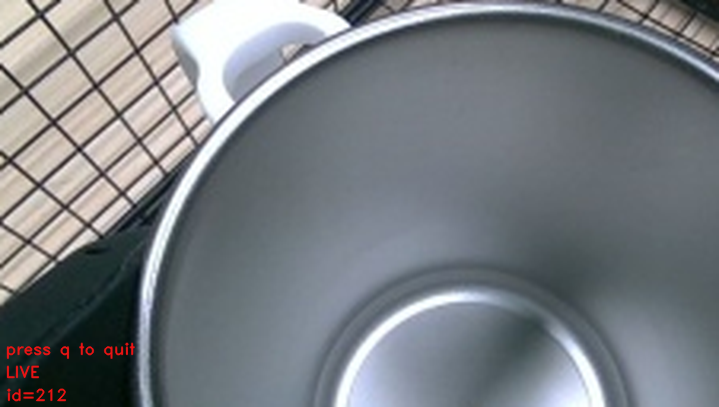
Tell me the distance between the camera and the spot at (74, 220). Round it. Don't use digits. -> twenty-two centimetres
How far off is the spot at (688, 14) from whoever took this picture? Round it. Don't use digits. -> twenty-three centimetres
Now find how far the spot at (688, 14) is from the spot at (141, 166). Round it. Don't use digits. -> nineteen centimetres
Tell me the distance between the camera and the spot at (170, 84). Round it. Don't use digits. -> twenty-four centimetres
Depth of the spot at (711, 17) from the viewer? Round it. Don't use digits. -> twenty-two centimetres
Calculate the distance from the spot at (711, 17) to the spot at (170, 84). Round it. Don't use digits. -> eighteen centimetres
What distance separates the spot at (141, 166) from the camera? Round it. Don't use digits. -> twenty-two centimetres
